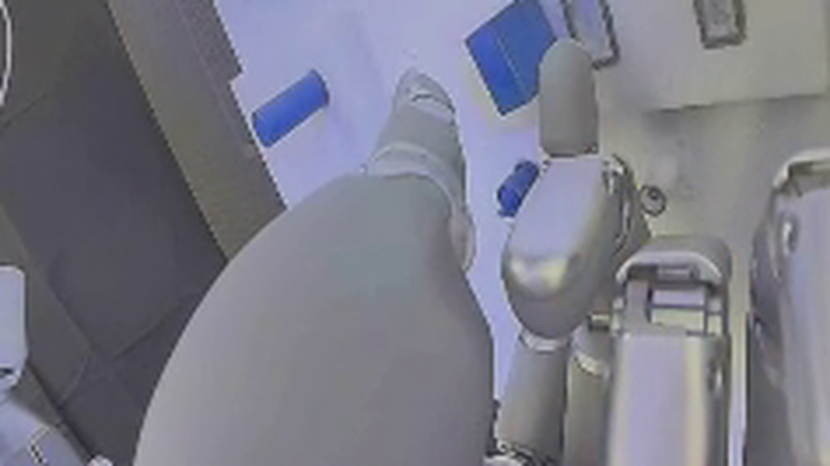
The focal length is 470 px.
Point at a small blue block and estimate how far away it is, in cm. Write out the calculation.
Location: (509, 50)
Edge pixels: (482, 72), (551, 37)
Apparent size = sqrt((551 - 482)^2 + (72 - 37)^2) = 77 px
Actual size: about 2.2 cm
Distance = focal length * actual size / apparent size = 470 * 2.2 / 77 = 13.4 cm
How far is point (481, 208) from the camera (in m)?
0.210
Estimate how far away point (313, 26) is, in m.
0.215
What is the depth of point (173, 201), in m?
0.930
